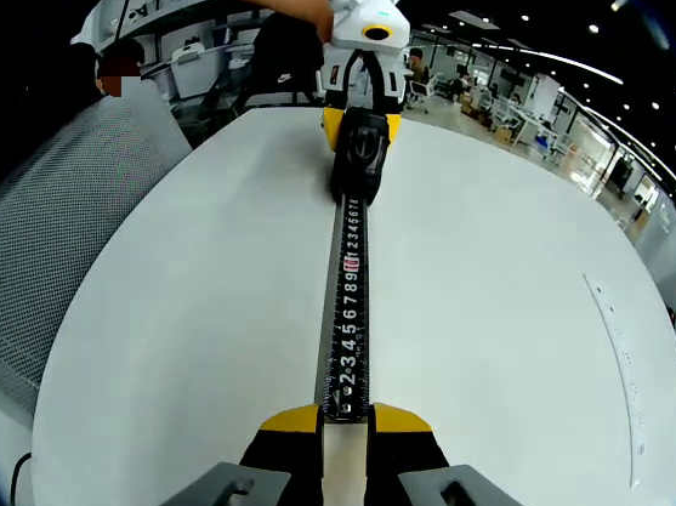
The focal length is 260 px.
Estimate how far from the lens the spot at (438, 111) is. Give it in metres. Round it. Somewhere near 3.84m.
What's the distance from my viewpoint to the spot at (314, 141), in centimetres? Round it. It's roughly 36cm from the lens.
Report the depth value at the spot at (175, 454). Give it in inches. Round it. Around 3in.
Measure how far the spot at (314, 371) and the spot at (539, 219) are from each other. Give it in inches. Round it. About 15in.
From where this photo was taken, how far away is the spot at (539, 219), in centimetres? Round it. Roughly 30cm.
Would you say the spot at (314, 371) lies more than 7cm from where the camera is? Yes.
